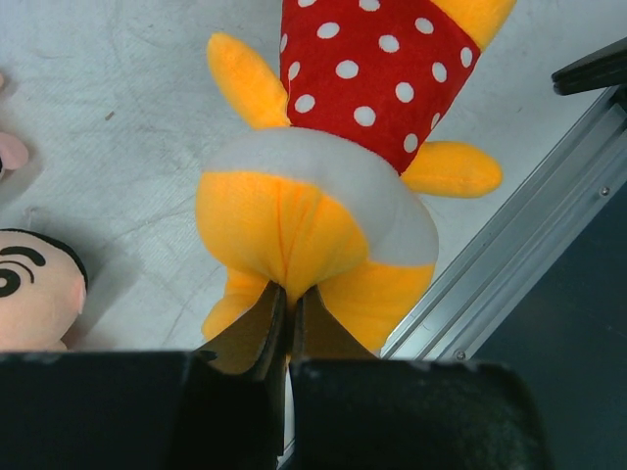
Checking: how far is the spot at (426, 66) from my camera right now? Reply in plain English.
152 millimetres from the camera.
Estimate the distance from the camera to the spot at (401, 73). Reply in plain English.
It's about 149 millimetres away.
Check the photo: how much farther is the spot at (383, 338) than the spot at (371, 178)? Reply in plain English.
Around 27 millimetres deeper.
